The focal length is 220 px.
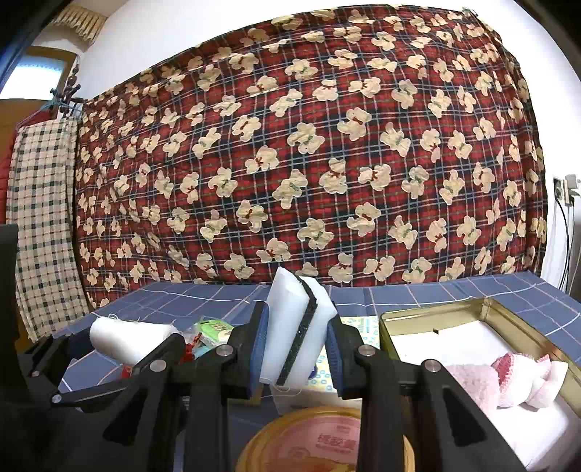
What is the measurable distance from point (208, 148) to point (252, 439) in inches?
21.28

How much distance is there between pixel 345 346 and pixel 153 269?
724 millimetres

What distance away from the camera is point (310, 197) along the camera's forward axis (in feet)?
1.51

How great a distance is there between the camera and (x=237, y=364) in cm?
7.2

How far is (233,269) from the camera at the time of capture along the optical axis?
1.770 ft

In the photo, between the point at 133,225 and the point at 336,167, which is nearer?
the point at 336,167

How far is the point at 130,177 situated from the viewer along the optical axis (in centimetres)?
53.0

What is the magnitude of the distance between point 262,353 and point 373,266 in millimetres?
444

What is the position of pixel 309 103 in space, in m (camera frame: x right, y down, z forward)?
(0.035, -0.322, 0.413)

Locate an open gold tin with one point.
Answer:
[436,315]

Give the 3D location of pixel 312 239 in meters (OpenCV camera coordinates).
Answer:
(0.041, -0.022, 0.487)

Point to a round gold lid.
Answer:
[320,443]

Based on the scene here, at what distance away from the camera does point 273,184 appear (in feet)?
1.51

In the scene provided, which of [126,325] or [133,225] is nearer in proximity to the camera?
[126,325]

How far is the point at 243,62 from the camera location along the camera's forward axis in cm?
40.5

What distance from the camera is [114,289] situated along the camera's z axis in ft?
2.19

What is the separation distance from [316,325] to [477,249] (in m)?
0.56

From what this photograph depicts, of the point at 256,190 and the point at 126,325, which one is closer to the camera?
the point at 126,325

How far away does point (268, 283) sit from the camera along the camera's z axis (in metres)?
0.54
